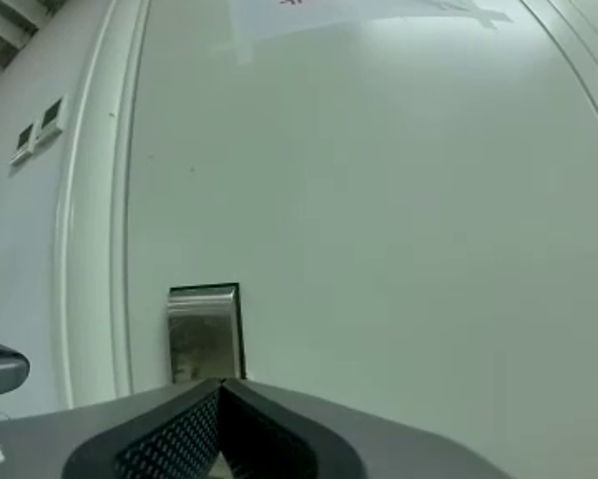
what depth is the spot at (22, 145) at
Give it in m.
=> Roughly 0.297 m.
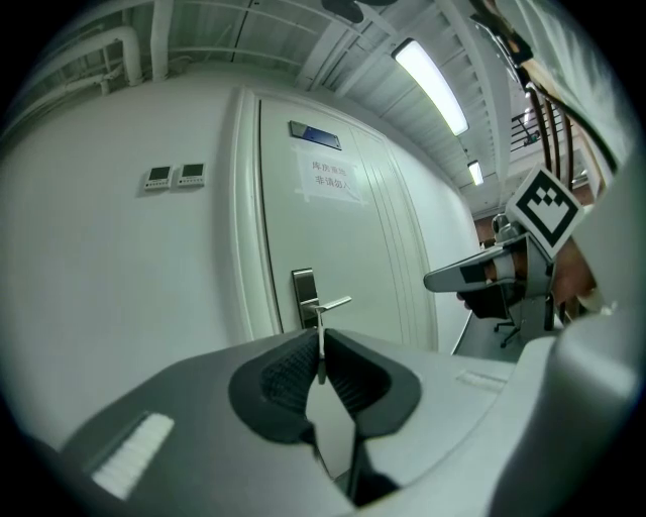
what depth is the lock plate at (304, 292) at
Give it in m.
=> Roughly 0.449 m.
